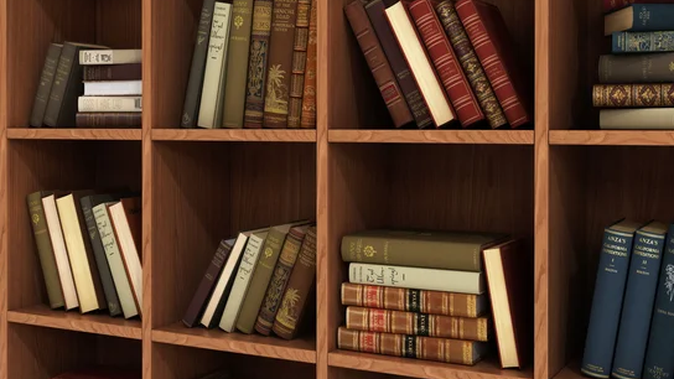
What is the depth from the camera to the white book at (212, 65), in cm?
177.4
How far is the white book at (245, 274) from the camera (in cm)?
175.0
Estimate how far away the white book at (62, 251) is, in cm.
194.9
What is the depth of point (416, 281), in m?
1.566
